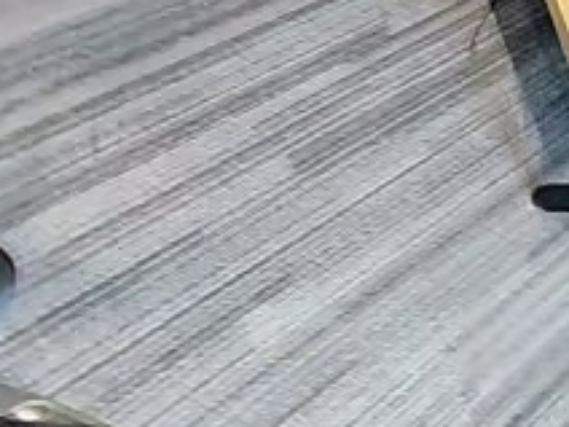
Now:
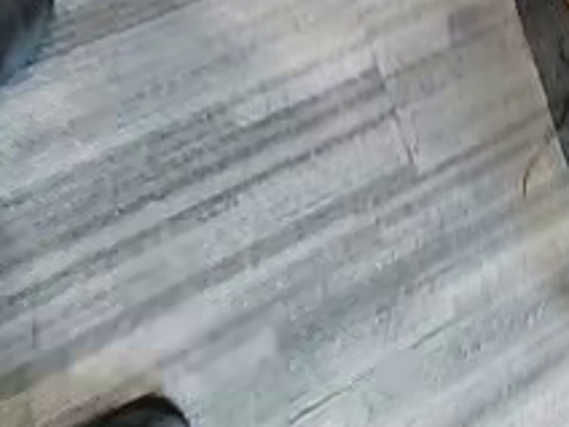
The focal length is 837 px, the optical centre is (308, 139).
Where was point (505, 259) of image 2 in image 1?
[461, 110]
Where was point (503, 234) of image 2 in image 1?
[458, 89]
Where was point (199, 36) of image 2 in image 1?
out of view
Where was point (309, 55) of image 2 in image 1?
out of view
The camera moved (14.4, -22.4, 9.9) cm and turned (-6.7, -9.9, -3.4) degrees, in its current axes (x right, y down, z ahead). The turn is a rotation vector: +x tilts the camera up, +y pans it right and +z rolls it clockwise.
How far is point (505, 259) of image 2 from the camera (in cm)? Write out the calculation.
In image 1: (461, 110)
Lens distortion: small
Without the rotation = (461, 110) rotated by (6.7, 9.9, 3.4) degrees = (624, 21)
Disparity in y = 21 - 259 = -238 px
Pixels from centre = 21 - 139 = -118 px
Depth = (focal length * move down - pixels from centre * move ahead) / disparity = (837 * (-22.4) - (-118) * 9.9) / (-238) = (-18748.8 - (-1168.2)) / (-238) = -17580.6 / (-238) = 73.9 cm
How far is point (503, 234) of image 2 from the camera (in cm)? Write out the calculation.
In image 1: (458, 89)
Lens distortion: small
Without the rotation = (458, 89) rotated by (6.7, 9.9, 3.4) degrees = (623, -1)
Disparity in y = -1 - 234 = -235 px
Pixels from centre = -1 - 139 = -140 px
Depth = (focal length * move down - pixels from centre * move ahead) / disparity = (837 * (-22.4) - (-140) * 9.9) / (-235) = (-18748.8 - (-1386)) / (-235) = -17362.8 / (-235) = 73.9 cm
